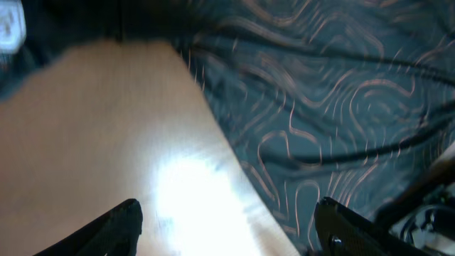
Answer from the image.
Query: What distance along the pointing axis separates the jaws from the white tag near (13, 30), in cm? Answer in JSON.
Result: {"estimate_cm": 13.4}
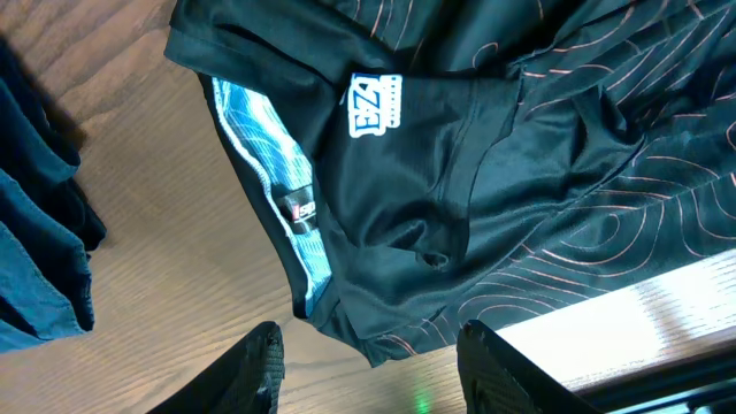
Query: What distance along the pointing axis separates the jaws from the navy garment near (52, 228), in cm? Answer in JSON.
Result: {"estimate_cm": 12.0}
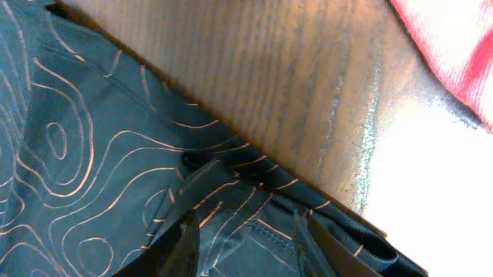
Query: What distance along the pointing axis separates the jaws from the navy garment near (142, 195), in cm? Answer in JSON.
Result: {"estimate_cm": 4.5}
